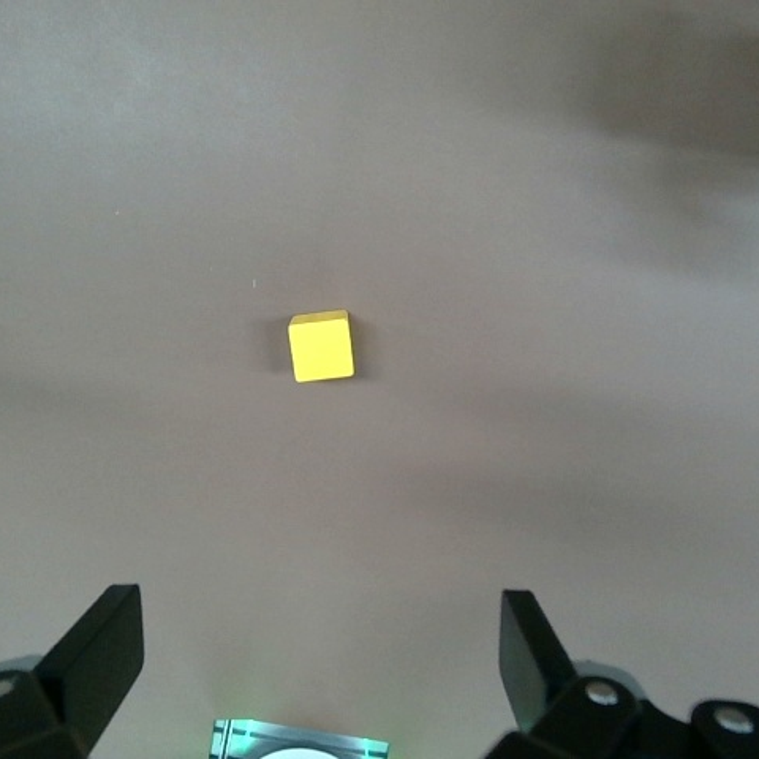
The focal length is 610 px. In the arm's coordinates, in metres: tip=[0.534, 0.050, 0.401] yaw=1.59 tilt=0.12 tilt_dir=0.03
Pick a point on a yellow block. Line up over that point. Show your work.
Yellow block: at (320, 347)
Going straight down, the gripper lands at: (349, 353)
Error right in the picture ~ -0.024 m
Error up in the picture ~ 0.005 m
Picture right, in the arm's axes = (cos(yaw), sin(yaw)) = (cos(1.59), sin(1.59)) = (-0.019, 1.000)
Picture up, in the arm's axes = (-sin(yaw), cos(yaw)) = (-1.000, -0.019)
Move = error right * picture right + error up * picture up = -0.024 * (-0.019, 1.000) + 0.005 * (-1.000, -0.019) = (-0.005, -0.024) m
New position = tip + move = (0.534, 0.050) + (-0.005, -0.024) = (0.529, 0.026) m
Length of the move = sqrt((-0.005)**2 + (-0.024)**2) = 0.025 m
Lined up already (within 0.02 m)? 0.025 >= 0.02, so no
